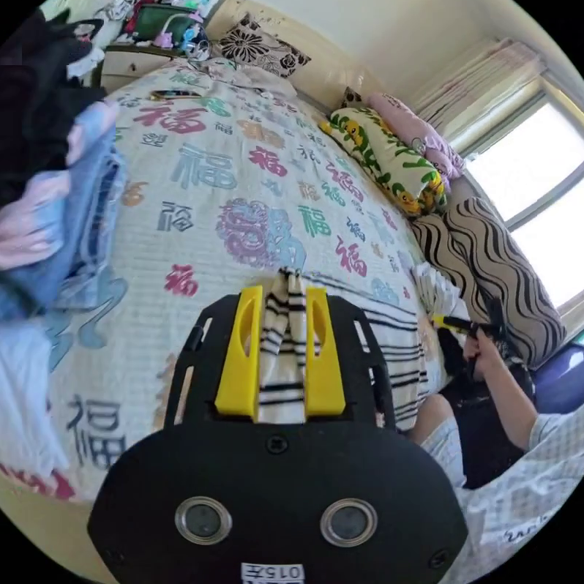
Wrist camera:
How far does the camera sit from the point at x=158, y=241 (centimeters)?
30.8 cm
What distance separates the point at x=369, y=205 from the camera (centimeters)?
94.9 cm
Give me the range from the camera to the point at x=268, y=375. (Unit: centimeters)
32.7 cm
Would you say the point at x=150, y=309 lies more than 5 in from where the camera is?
yep
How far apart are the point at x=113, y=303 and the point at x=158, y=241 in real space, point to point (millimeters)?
134 mm
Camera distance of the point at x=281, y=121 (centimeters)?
87.7 cm
